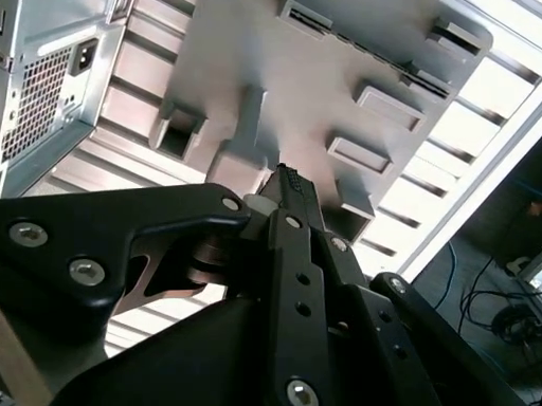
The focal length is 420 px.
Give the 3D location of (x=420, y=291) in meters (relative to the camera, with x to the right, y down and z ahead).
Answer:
(0.546, 0.323, 1.531)

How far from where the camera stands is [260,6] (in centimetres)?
31.8

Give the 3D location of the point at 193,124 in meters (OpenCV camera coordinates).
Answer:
(-0.066, -0.066, 0.355)

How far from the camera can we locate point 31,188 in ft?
0.873

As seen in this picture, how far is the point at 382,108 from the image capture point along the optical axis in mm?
345

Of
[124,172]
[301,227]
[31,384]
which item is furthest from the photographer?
[124,172]

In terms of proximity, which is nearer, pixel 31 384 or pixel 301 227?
pixel 31 384

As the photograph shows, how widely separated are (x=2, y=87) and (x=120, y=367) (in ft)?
0.568

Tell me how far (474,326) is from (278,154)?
152.0 centimetres

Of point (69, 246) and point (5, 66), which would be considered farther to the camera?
point (5, 66)

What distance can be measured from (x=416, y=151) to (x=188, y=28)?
0.715 ft

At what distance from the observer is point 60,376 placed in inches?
2.59

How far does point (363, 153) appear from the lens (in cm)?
36.5

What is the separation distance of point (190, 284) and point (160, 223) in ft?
0.088

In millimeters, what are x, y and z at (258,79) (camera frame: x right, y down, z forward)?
(-10, -100, 345)

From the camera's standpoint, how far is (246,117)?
291 millimetres

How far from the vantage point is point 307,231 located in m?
0.123

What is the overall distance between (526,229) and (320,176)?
51.01 inches

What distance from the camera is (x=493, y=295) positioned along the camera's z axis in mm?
1524

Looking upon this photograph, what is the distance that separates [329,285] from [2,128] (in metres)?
0.175

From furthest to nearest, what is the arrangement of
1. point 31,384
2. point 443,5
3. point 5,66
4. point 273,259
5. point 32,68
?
point 443,5
point 32,68
point 5,66
point 273,259
point 31,384

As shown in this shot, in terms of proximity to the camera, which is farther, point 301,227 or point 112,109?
point 112,109

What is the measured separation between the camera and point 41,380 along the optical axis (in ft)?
0.210
